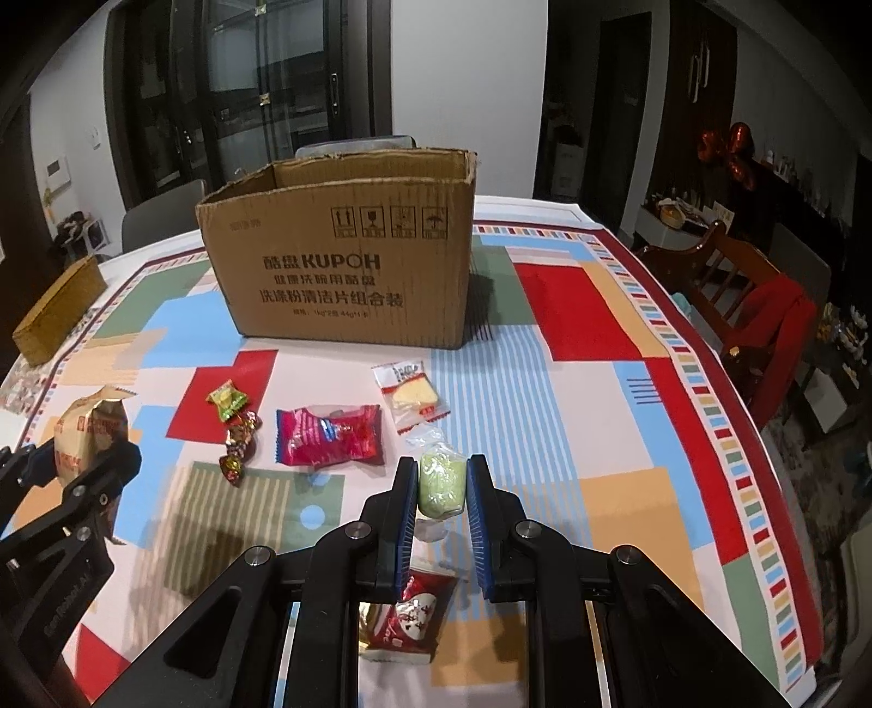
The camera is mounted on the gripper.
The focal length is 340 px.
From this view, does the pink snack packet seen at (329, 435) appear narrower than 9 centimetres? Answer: yes
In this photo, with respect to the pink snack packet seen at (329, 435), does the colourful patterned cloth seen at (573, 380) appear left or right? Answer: right
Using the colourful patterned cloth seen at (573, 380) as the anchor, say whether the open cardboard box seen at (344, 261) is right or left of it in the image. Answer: left
